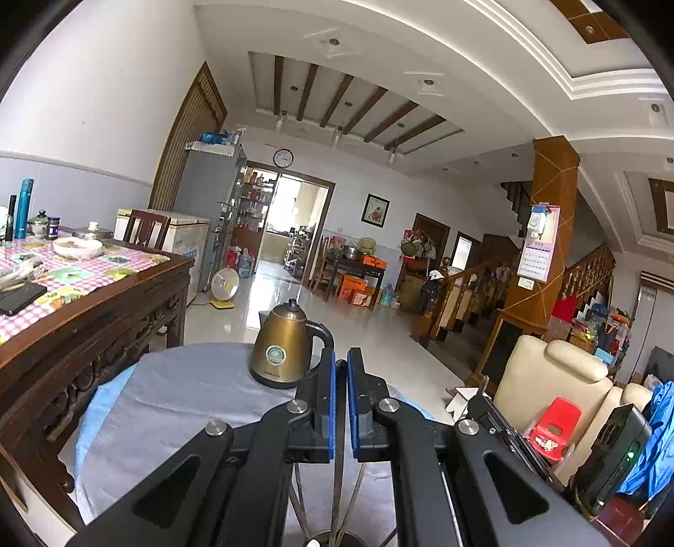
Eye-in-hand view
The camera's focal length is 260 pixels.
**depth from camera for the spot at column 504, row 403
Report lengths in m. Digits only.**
1.577

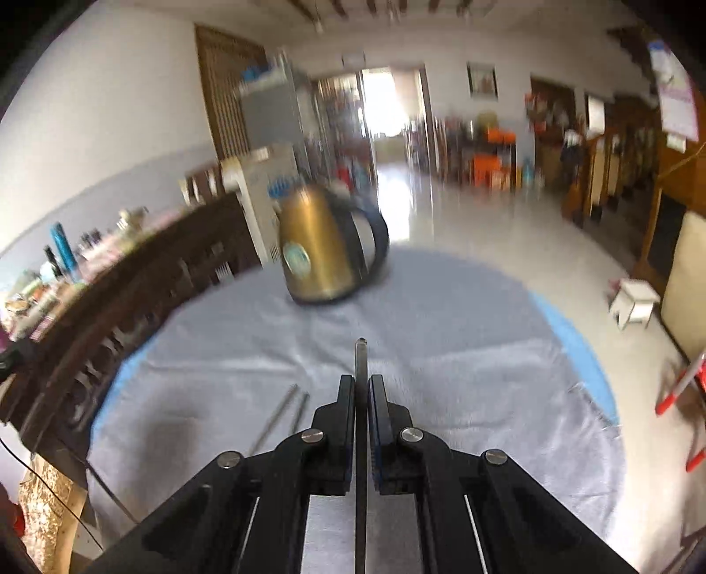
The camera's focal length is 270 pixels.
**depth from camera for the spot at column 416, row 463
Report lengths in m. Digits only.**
0.070

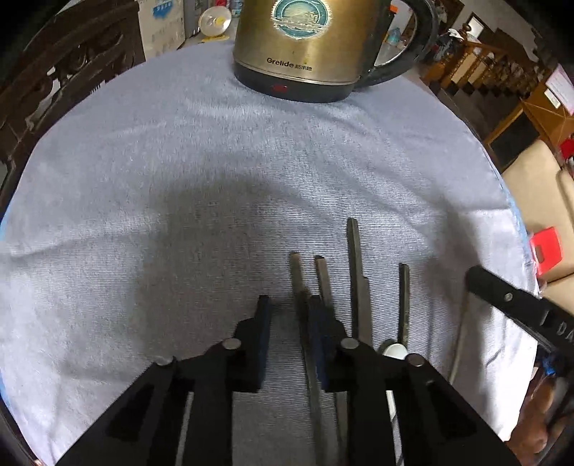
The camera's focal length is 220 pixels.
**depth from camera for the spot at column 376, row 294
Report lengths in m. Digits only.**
0.148

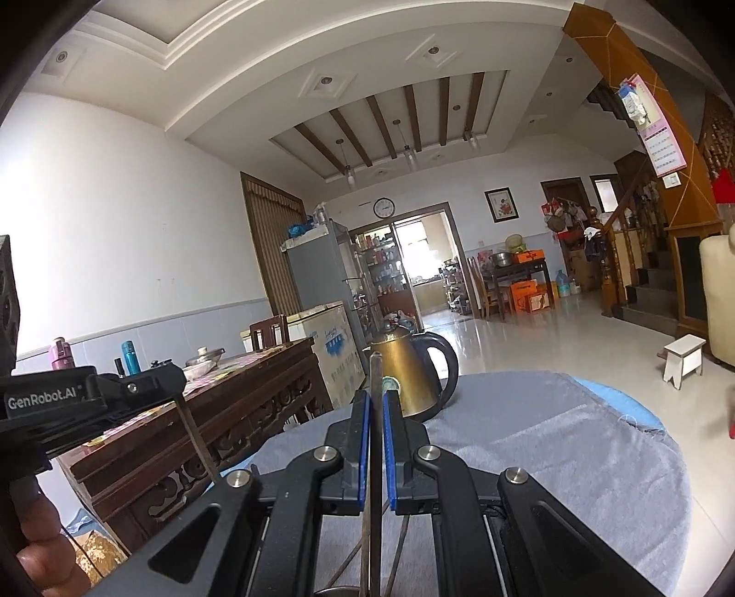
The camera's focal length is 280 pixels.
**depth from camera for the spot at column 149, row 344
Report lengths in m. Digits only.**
1.264

